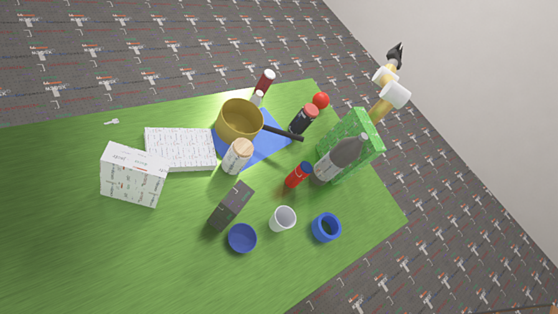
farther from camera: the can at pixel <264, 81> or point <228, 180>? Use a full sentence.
Seen from the camera, of the can at pixel <264, 81> and point <228, 180> the further one is the can at pixel <264, 81>.

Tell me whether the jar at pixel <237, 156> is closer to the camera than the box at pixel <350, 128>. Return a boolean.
true

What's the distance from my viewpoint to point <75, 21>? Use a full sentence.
The distance from the camera to point <75, 21> comes out to 7 ft.

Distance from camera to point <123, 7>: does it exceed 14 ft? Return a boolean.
false

